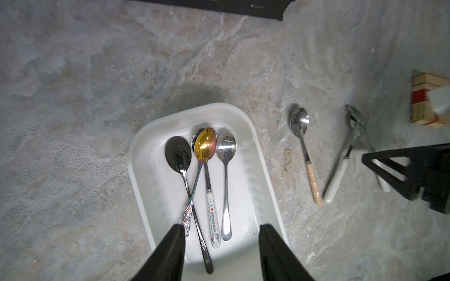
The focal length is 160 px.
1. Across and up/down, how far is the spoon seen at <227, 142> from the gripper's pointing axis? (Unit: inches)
0.3 right, then 0.9 down
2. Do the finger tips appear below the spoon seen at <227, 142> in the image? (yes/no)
yes
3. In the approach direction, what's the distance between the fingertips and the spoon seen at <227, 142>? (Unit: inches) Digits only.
6.3
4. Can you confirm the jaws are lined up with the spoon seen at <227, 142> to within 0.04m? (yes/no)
yes
